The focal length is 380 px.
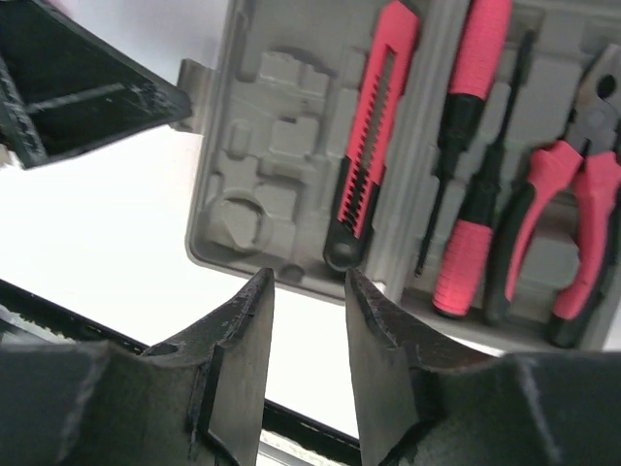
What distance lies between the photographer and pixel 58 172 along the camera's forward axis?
0.938 feet

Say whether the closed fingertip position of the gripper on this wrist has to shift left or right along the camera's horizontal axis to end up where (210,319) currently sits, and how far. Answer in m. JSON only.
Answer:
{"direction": "left", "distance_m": 0.024}

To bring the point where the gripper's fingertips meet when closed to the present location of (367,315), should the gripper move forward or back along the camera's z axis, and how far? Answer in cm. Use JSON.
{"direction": "back", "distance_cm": 5.3}

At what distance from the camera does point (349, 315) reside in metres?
0.121

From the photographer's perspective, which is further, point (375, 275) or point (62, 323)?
point (62, 323)

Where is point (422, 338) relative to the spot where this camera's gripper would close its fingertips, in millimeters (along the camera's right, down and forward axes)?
(25, 6, -68)

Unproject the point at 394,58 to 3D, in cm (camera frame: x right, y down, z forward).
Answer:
(4.7, -10.1, 21.9)

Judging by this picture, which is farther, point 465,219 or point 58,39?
point 465,219

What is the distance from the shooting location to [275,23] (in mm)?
239

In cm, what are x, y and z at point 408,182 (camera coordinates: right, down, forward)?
(5.4, -2.9, 21.5)

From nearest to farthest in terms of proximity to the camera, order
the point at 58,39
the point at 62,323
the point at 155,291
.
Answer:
the point at 58,39 < the point at 155,291 < the point at 62,323

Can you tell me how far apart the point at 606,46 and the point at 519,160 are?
7.0 cm

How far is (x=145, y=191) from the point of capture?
0.273 meters

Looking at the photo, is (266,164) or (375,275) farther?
(266,164)

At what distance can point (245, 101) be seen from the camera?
0.797ft

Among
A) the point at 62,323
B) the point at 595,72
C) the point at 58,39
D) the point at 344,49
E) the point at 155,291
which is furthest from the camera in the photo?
the point at 62,323

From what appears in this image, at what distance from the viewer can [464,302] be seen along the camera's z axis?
21.5 cm

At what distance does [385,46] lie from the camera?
218mm

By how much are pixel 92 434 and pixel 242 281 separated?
0.783ft

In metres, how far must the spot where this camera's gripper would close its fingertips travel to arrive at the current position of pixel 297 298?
0.114

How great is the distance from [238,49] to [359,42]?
0.077m

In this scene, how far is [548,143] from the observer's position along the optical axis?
8.01 inches

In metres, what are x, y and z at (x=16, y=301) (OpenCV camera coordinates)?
(-0.244, 0.056, 0.309)

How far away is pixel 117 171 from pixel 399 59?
20.9 cm

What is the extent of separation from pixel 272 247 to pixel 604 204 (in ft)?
0.620

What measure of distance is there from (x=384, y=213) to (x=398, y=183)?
0.018 m

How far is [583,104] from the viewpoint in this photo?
19.6 centimetres
